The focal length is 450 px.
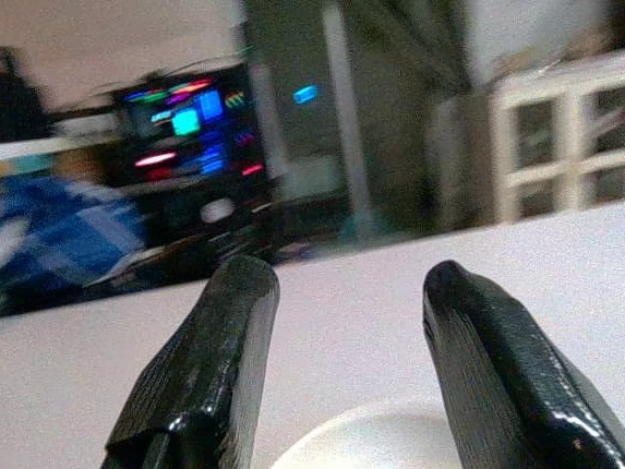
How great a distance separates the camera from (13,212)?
0.861 m

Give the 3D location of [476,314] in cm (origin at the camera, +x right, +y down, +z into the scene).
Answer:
(2.7, 1.3, 7.4)

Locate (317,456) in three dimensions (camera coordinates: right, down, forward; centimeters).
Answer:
(0.3, 12.4, 24.4)

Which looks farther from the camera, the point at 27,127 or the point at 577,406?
the point at 27,127

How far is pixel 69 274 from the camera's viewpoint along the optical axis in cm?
85.9

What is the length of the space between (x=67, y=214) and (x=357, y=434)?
81.9 centimetres

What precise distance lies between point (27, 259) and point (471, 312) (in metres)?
0.967

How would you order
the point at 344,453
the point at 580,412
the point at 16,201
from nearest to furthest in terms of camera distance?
1. the point at 580,412
2. the point at 344,453
3. the point at 16,201

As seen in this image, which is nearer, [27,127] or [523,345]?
[523,345]

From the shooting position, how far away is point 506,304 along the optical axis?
73 mm

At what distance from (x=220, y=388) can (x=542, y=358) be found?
0.149ft

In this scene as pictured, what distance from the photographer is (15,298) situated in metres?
0.866

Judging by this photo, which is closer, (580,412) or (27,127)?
(580,412)

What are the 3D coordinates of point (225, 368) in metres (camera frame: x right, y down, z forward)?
(-0.012, 0.019, 0.063)

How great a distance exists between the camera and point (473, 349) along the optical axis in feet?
0.234

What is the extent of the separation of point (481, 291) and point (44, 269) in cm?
95.4

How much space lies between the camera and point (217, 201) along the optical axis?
1.020m

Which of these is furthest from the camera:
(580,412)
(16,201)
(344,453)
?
(16,201)

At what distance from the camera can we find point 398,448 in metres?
0.245

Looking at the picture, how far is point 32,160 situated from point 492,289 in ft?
3.679

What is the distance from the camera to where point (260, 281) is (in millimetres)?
85

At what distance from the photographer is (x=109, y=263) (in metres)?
0.873

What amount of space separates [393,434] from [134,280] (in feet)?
2.436
